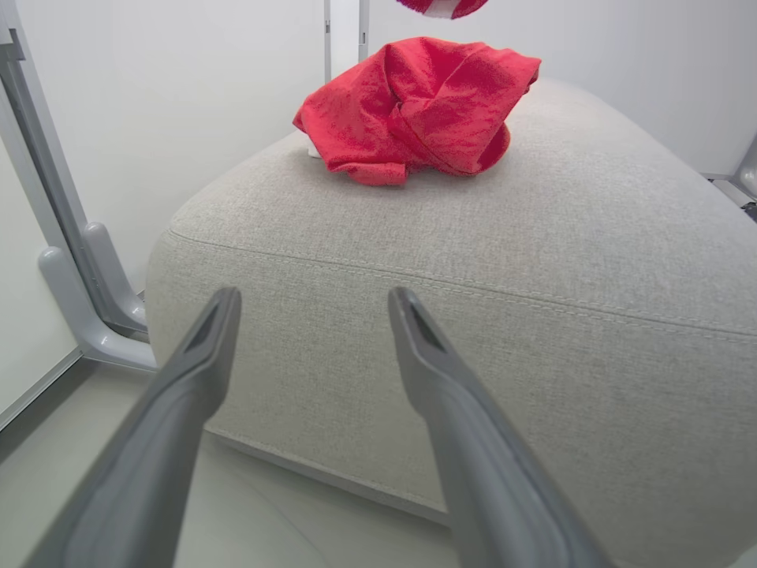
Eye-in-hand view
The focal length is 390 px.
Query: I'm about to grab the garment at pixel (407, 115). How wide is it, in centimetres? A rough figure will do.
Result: The garment at pixel (407, 115): about 12 centimetres.
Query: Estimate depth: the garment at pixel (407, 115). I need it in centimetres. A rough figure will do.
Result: Depth: 32 centimetres.
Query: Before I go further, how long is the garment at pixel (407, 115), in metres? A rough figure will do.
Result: I'd guess 0.20 metres.
